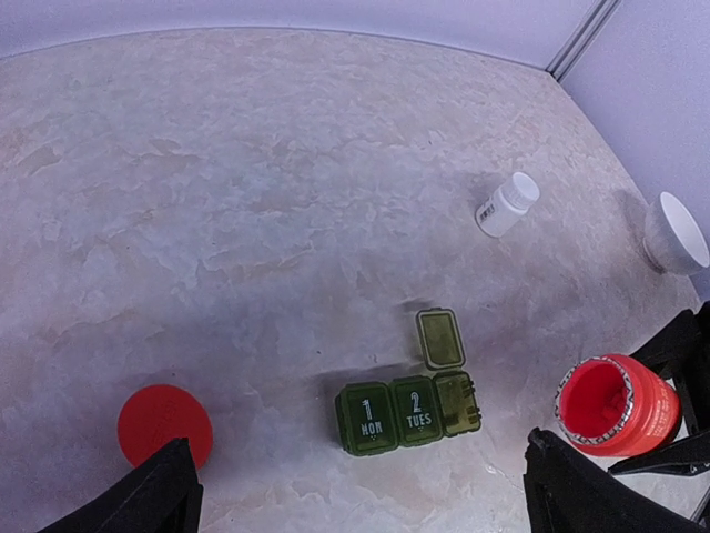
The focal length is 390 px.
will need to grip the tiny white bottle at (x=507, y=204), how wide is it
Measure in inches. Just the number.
1.3
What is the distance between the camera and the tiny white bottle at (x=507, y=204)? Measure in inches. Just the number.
12.0
